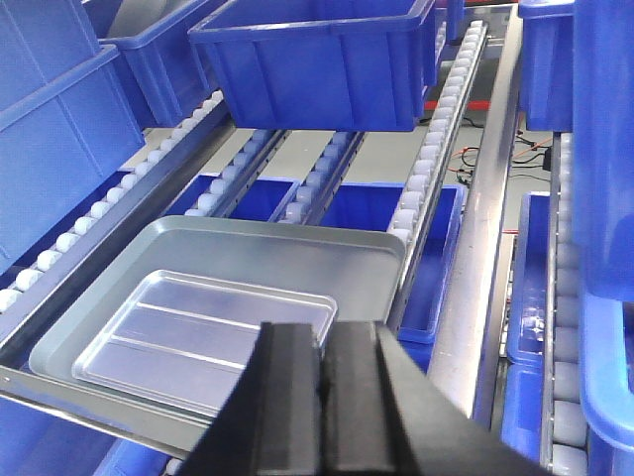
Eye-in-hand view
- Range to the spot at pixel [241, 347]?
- Measured from the camera, the spot at pixel [241, 347] is 45.8 centimetres away.
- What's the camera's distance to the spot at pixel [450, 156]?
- The scene depth at the spot at pixel [450, 156] is 72.5 centimetres.
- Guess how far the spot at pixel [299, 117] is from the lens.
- The estimated depth of the spot at pixel [299, 117] from the camera is 78.7 centimetres.
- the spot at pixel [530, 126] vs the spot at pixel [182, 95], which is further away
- For the spot at pixel [530, 126] versus the spot at pixel [182, 95], the deeper object is the spot at pixel [182, 95].
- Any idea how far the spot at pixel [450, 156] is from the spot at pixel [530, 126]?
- Between the spot at pixel [450, 156] and the spot at pixel [530, 126], the distance is 11.4 centimetres.
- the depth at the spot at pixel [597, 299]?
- Relative to the camera, the spot at pixel [597, 299] sits at a depth of 26.0 centimetres.
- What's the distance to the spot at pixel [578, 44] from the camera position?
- In this image, the depth of the spot at pixel [578, 44] is roughly 25.8 centimetres.
